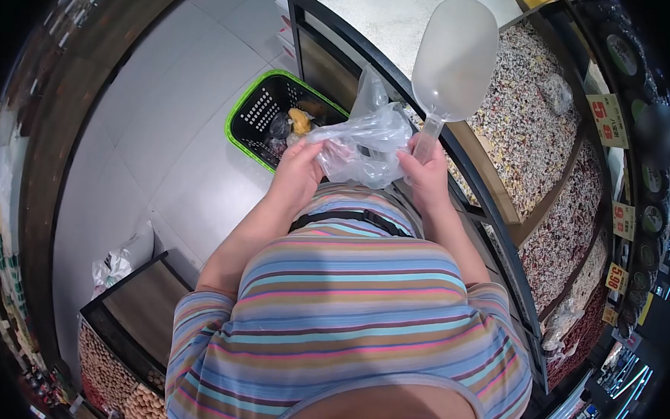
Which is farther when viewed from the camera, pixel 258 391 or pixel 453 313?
pixel 453 313

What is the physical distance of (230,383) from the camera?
13.4 cm

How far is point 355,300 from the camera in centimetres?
20.2

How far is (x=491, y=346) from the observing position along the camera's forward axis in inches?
6.23

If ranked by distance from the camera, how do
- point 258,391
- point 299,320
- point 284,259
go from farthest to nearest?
point 284,259 → point 299,320 → point 258,391

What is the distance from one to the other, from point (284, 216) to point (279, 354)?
0.649 ft

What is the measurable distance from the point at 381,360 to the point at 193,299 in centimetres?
24.9

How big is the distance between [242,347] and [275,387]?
0.163 feet

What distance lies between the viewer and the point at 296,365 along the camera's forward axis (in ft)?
0.481

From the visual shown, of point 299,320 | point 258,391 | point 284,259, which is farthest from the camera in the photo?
point 284,259

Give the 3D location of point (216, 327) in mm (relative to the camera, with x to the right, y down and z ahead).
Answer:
(-121, 119, 193)

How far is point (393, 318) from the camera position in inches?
7.25

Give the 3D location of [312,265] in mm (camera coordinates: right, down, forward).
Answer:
(-22, 55, 225)

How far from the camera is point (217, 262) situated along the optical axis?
1.029ft

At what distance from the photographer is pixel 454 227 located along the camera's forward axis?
0.325 meters

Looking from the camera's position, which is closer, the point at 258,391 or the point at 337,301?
the point at 258,391

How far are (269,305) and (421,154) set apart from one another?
0.275 metres

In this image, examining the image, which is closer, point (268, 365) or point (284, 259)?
point (268, 365)

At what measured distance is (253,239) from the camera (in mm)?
309

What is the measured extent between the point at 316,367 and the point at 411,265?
5.47 inches

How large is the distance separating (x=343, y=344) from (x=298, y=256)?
0.333 ft

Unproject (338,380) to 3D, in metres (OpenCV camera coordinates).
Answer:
(0.003, 0.123, 0.136)

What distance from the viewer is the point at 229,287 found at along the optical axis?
0.301m
